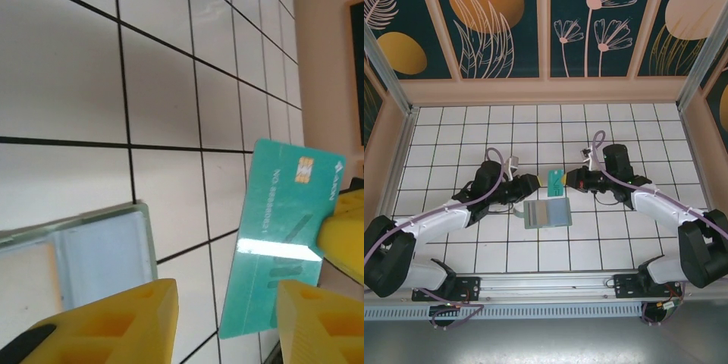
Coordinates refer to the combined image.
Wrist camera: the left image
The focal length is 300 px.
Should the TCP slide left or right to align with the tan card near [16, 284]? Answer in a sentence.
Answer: For alignment with the tan card near [16, 284], the direction of travel is left.
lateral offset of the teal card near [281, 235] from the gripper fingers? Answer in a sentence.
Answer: For the fingers to line up with the teal card near [281, 235], the hand should shift 2.4cm right.
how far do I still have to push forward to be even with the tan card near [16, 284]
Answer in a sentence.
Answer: Along the tool axis, the tan card near [16, 284] sits beyond the tool tip by 5.0cm.
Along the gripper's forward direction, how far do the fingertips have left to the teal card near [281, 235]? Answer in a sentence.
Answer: The axial distance from the jaws to the teal card near [281, 235] is 3.9cm.
